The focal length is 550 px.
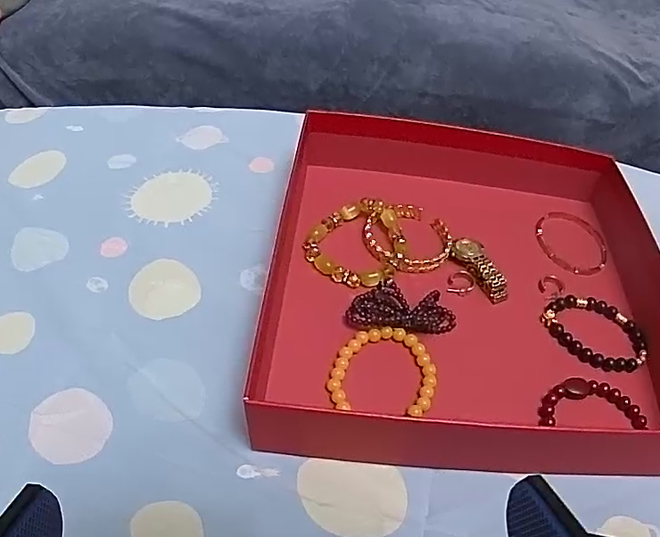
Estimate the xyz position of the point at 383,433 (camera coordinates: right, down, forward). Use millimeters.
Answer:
(24, 71, 229)

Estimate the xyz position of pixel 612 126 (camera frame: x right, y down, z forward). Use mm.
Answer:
(482, -250, 829)

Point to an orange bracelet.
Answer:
(382, 373)

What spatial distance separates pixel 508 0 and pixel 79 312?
91.5cm

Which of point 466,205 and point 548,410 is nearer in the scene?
point 548,410

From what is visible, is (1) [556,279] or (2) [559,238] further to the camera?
(2) [559,238]

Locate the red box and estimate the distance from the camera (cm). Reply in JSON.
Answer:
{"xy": [466, 449], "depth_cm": 23.5}

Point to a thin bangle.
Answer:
[571,243]

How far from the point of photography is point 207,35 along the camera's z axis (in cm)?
81.5

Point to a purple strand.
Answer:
(400,315)

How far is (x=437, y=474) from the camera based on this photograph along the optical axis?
0.25m

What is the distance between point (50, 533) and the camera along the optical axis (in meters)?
0.09

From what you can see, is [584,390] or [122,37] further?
[122,37]

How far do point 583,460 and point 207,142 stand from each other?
0.36 metres

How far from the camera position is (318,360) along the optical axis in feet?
0.96

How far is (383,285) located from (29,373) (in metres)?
0.21

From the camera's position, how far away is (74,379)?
276 millimetres

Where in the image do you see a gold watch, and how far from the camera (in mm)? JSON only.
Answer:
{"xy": [484, 270], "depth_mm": 338}

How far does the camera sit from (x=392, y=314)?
1.025 ft

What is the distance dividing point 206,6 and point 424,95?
38.6cm

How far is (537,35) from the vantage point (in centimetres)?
81.1

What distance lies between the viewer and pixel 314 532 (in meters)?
0.23
